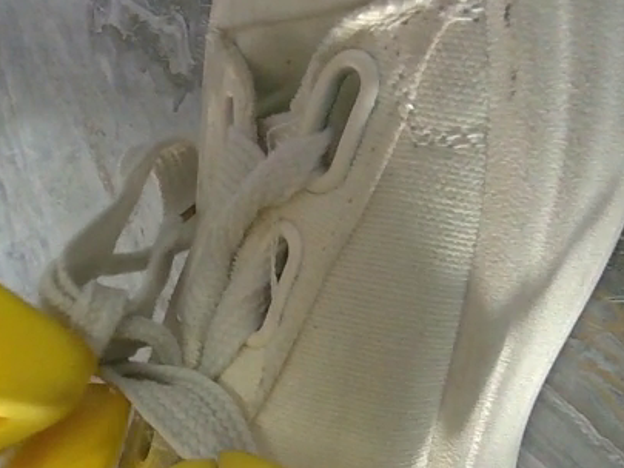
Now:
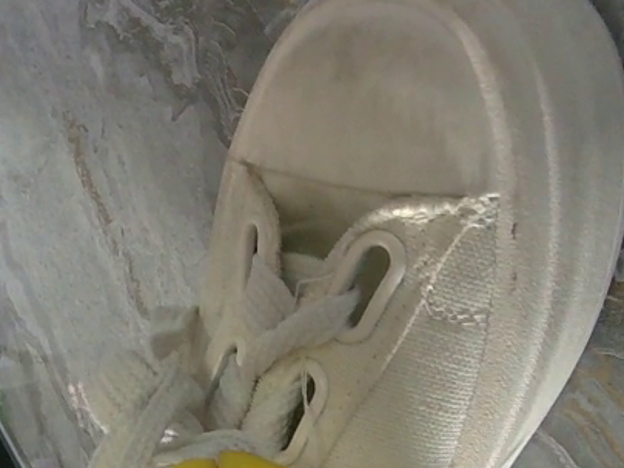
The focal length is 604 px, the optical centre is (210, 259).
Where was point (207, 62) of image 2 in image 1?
[198, 46]
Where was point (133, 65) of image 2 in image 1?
[136, 62]
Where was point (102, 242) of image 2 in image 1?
[126, 243]
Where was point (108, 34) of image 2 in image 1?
[113, 36]
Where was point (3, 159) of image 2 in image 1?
[40, 174]
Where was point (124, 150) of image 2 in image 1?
[136, 148]
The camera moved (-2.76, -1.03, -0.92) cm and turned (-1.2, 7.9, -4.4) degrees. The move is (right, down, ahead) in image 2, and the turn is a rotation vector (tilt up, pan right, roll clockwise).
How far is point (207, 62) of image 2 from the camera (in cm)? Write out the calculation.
In image 1: (198, 46)
Lens distortion: small
Corrected for the turn = (198, 46) rotated by (1.2, -7.9, 4.4) degrees = (131, 26)
Parallax in x = 131 − 207 = -76 px
Pixels from centre = 131 − 210 = -79 px
Depth = (focal length × move right − pixels from centre × move ahead) / parallax = (604 × (-2.76) − (-79) × (-0.92)) / (-76) = (-1667.04 − 72.68) / (-76) = -1739.72 / (-76) = 22.9 cm
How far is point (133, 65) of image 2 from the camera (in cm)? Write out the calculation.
In image 1: (136, 62)
Lens distortion: small
Corrected for the turn = (136, 62) rotated by (1.2, -7.9, 4.4) degrees = (65, 34)
Parallax in x = 65 − 133 = -68 px
Pixels from centre = 65 − 210 = -145 px
Depth = (focal length × move right − pixels from centre × move ahead) / parallax = (604 × (-2.76) − (-145) × (-0.92)) / (-68) = (-1667.04 − 133.4) / (-68) = -1800.44 / (-68) = 26.5 cm
